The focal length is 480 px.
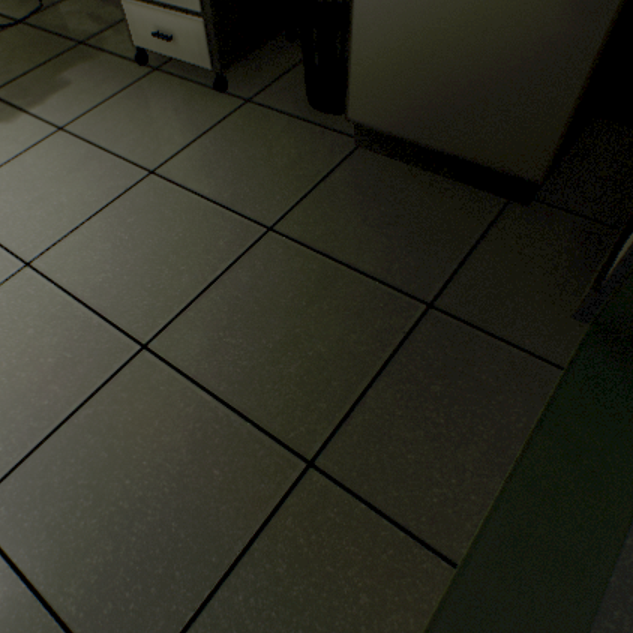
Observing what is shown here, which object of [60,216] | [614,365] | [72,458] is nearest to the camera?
[72,458]

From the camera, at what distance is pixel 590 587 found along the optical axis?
0.82 metres

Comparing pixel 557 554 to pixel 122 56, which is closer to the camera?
pixel 557 554

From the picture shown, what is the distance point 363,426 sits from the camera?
102cm

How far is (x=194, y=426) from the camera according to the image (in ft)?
3.32

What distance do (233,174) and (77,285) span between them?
0.61 m

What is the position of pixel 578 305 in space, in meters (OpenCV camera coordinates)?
(0.58, -0.02, 1.16)

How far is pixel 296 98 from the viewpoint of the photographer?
71.7 inches

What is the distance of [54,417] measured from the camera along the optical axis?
1.02m

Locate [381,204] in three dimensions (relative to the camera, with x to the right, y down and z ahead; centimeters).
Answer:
(18, -32, 145)

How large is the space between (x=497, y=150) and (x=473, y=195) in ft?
0.53

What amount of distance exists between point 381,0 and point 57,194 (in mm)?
1098

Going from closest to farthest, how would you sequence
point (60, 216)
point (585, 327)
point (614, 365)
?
point (614, 365) → point (585, 327) → point (60, 216)

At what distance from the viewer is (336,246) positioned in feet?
4.41

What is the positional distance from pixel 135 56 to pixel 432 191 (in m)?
1.39

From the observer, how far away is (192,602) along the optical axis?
2.64 ft

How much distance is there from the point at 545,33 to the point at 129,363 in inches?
45.6

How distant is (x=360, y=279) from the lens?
50.0 inches

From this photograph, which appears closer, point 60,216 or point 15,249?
point 15,249

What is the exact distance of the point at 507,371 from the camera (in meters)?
1.10

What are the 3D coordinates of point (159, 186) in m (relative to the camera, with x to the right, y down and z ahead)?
(-0.51, -0.41, 1.52)

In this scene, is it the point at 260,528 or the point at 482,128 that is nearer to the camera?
the point at 260,528

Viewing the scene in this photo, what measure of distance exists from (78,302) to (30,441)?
0.40 meters
